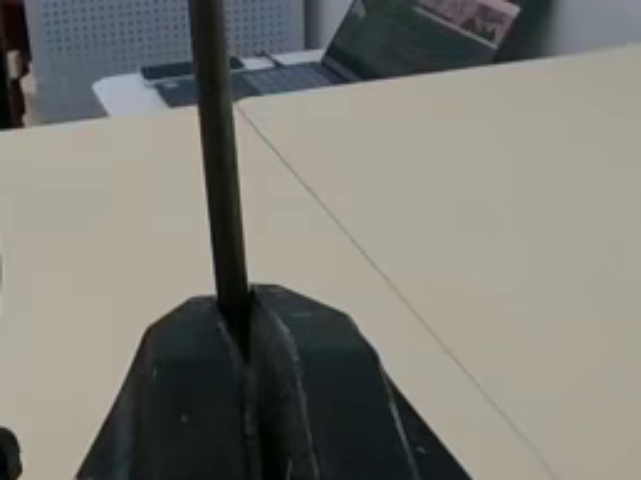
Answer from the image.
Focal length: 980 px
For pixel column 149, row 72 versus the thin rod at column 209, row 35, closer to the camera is the thin rod at column 209, row 35.
